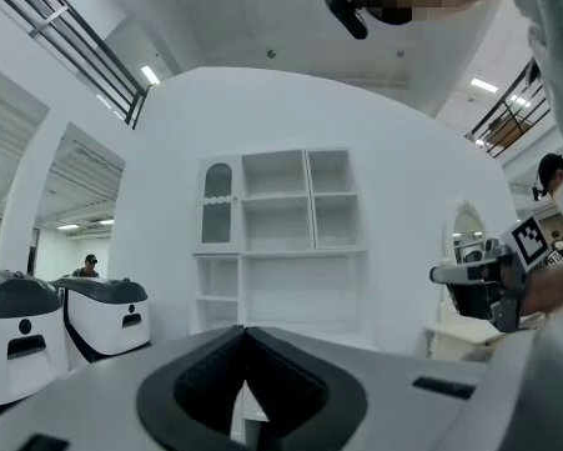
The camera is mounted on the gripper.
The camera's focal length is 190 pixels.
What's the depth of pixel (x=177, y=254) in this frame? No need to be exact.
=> 4 ft.
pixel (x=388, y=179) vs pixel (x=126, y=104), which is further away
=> Pixel (x=126, y=104).
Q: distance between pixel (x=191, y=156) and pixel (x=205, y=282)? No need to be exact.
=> 3 ft.
